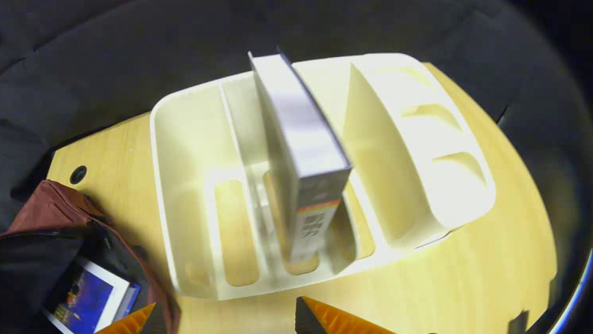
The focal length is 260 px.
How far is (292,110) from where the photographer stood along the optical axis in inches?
6.29

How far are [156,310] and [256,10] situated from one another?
0.46m

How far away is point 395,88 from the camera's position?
0.28 meters

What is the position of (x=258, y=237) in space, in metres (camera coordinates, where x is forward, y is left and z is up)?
(0.337, 0.050, -0.110)

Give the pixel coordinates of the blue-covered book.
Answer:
[88,300]

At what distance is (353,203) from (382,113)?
0.16m

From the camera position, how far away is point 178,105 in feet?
0.87

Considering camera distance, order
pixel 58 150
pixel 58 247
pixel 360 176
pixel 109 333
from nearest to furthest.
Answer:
pixel 109 333 → pixel 58 247 → pixel 360 176 → pixel 58 150

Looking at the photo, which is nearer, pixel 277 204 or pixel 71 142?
pixel 277 204

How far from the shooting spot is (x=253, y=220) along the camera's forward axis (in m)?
0.35

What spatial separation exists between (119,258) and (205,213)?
0.510 feet

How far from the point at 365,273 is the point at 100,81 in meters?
0.59

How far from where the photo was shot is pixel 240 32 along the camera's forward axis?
0.39 m

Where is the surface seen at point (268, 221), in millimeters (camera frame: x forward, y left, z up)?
(351, 38, -87)

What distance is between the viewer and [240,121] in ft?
1.05

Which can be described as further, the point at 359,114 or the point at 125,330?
the point at 359,114

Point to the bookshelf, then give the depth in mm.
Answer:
(422, 148), 237 mm

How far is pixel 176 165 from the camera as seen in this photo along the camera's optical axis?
0.940 feet

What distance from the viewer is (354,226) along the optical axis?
0.694 feet
